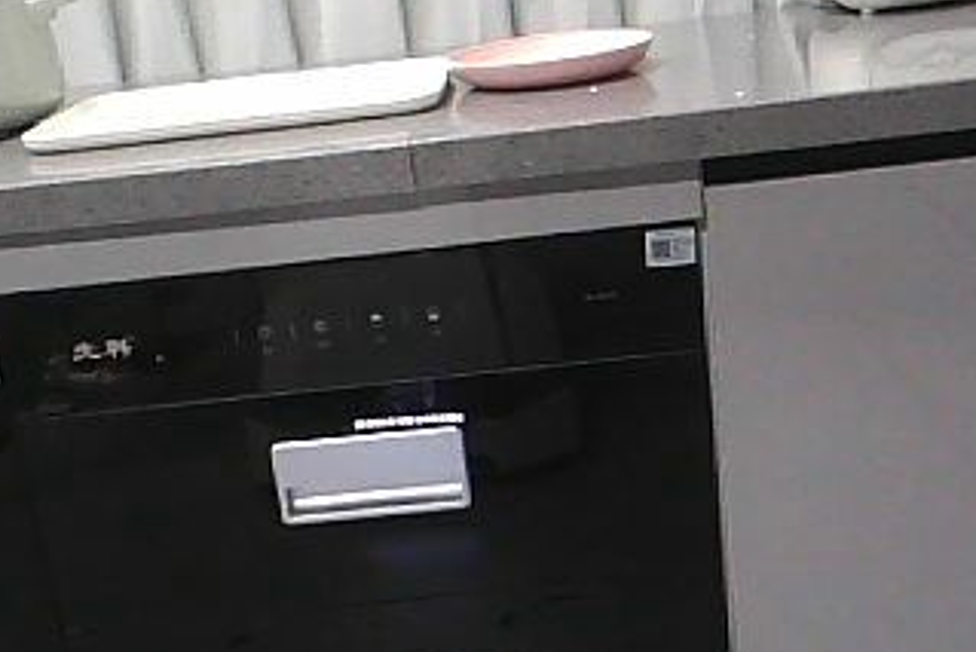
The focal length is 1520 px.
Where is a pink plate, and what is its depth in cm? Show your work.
Position in the image: (546, 62)
Endpoints: (455, 69), (646, 48)
Size in the image = √((646 − 455)² + (69 − 48)²) = 192 px
Actual size ≈ 17.5 cm
Distance from the camera = focal length × actual size ÷ size in the image = 1520 × 17.5 ÷ 192 = 138.5 cm
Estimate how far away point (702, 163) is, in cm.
120.5
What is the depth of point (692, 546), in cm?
132.6
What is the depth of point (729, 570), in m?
1.329
